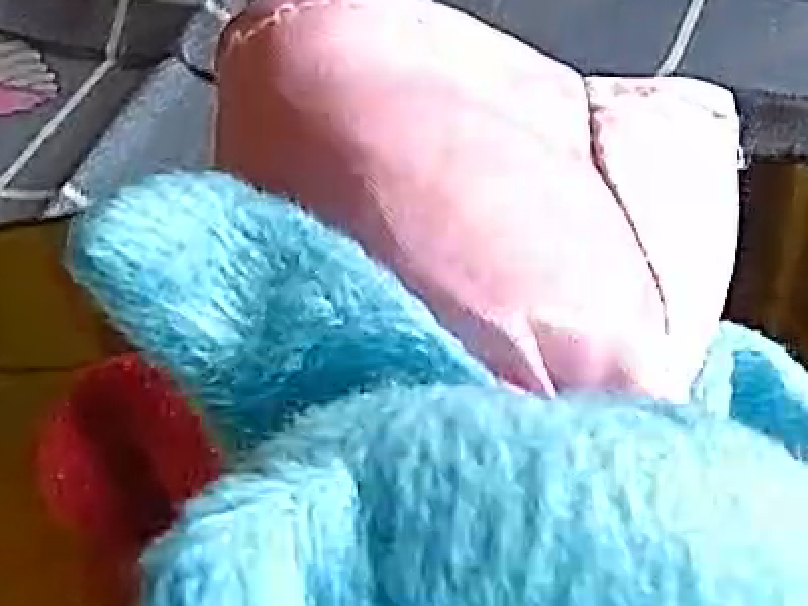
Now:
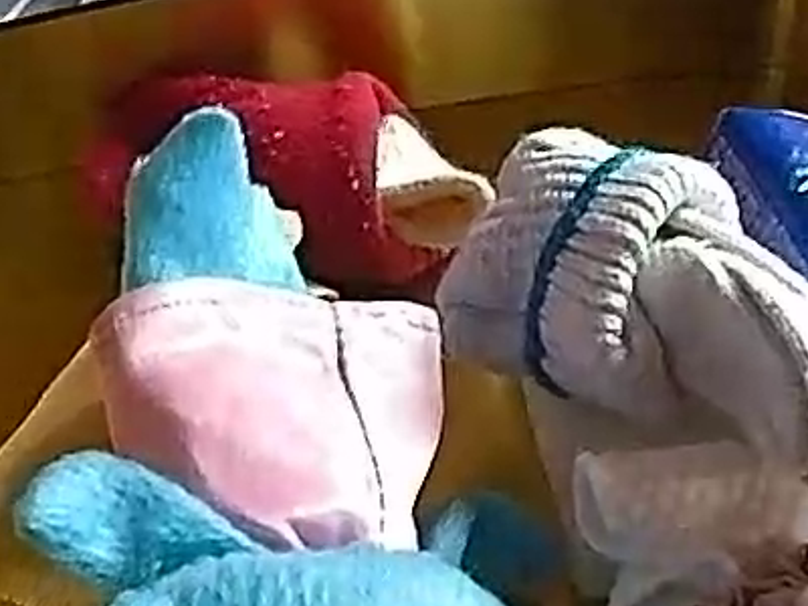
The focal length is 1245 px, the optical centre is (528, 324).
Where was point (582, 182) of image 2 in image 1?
hidden
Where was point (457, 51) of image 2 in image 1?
hidden
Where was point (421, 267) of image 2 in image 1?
hidden
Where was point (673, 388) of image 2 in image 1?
out of view
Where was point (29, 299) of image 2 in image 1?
out of view
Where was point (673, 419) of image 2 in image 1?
out of view
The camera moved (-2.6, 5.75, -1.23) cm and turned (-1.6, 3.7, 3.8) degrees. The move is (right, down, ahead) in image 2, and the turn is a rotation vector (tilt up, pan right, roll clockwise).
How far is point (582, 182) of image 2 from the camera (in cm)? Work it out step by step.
Same point in image 1: hidden, so can't triangulate
Estimated depth ~ 23.6 cm
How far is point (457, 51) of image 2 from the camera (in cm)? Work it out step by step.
Same point in image 1: hidden, so can't triangulate
Estimated depth ~ 34.5 cm
